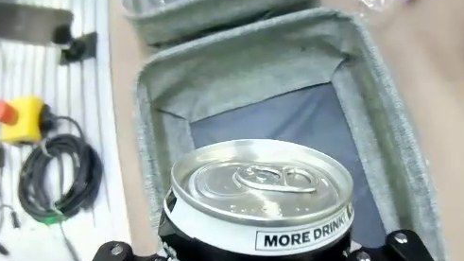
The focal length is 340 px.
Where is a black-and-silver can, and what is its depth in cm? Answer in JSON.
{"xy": [258, 216], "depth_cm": 9.9}
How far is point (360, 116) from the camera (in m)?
0.339
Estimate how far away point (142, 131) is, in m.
0.288
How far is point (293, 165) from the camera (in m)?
0.121
